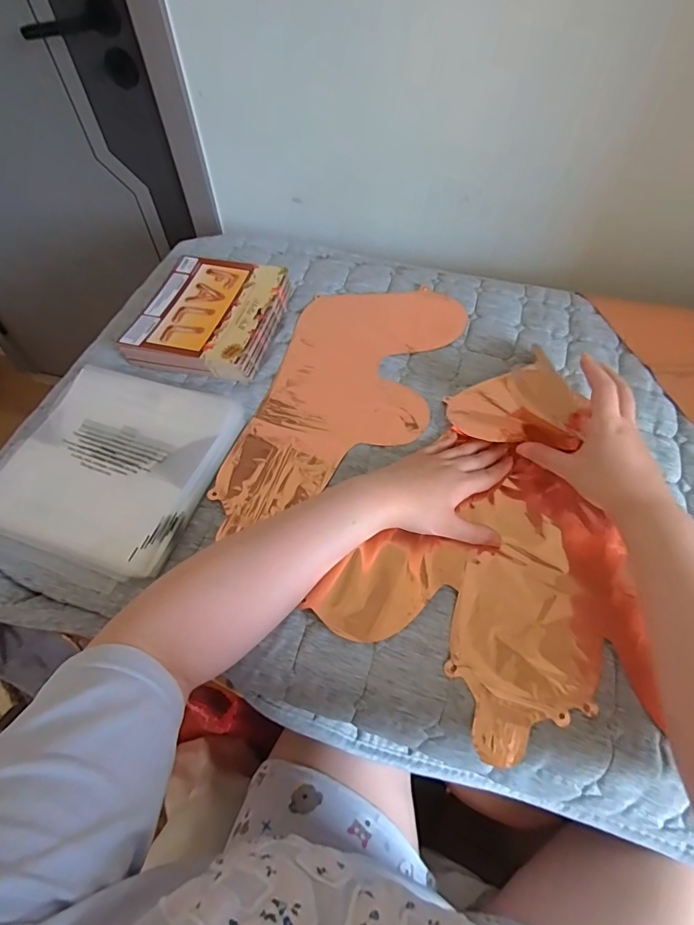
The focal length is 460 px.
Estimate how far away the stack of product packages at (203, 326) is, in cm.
62.5
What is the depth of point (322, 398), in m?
0.56
